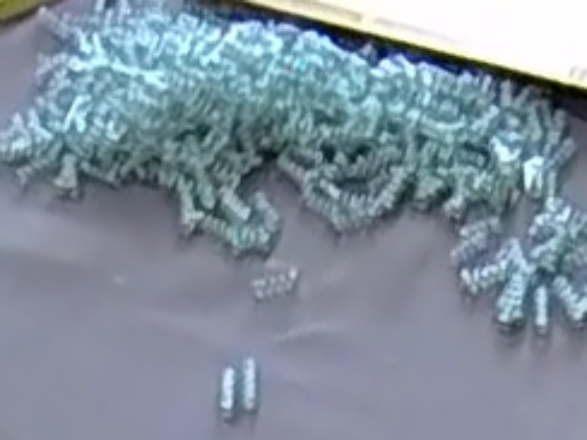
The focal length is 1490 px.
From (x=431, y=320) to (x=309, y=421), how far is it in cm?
4.5

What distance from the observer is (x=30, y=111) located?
0.482m

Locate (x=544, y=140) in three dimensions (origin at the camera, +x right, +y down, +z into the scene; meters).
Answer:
(0.075, -0.024, 0.445)

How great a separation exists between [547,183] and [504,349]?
0.190 feet

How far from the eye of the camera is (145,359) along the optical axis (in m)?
0.414

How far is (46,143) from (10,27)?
0.063 metres

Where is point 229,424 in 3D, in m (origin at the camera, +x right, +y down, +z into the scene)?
(-0.017, 0.053, 0.396)

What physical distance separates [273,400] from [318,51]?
12.3cm

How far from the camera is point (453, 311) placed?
412mm

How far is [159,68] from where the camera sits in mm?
469

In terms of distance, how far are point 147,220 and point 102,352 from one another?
5.0 cm

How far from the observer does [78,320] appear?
42.6 centimetres

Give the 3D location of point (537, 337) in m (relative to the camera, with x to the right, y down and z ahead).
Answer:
(0.066, 0.032, 0.405)

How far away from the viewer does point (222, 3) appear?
19.69 inches

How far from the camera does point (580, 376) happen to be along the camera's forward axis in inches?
15.54

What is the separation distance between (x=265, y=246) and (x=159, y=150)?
0.048 meters

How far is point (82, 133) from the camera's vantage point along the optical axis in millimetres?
463

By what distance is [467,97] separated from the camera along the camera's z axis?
0.455 metres
